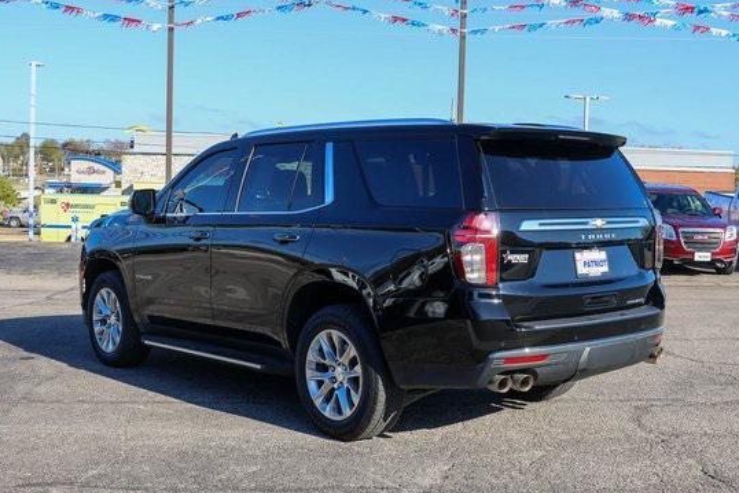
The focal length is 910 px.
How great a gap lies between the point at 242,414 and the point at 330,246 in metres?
1.49

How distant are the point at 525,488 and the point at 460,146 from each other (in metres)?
1.95

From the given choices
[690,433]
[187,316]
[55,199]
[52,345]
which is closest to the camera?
[690,433]

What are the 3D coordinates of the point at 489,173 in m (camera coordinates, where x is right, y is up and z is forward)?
(0.69, 0.42, 5.19)

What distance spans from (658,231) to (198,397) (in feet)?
11.6

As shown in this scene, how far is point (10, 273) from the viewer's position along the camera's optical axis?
1660 centimetres

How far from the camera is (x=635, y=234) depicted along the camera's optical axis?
18.8 feet

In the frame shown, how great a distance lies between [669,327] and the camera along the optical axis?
404 inches

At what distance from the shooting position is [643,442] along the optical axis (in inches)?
219

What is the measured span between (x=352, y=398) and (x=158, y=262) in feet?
7.89

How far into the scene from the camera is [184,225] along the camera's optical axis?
6.97 m

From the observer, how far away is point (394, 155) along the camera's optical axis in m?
5.59

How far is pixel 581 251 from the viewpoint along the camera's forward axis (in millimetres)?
5353

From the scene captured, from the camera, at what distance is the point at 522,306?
5050 millimetres

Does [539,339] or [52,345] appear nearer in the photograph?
[539,339]

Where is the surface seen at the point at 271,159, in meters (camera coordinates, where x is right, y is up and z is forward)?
(-0.70, 0.61, 6.44)

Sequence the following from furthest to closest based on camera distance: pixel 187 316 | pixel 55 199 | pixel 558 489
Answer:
1. pixel 55 199
2. pixel 187 316
3. pixel 558 489

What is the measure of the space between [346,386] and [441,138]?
1.63 meters

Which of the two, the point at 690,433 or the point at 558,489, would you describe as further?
the point at 690,433

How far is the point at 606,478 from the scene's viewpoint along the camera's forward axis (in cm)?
490

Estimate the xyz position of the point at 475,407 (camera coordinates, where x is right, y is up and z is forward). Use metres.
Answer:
(0.76, -1.15, 6.47)

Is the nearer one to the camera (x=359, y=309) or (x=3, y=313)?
(x=359, y=309)

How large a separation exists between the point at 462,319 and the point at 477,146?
3.37 ft
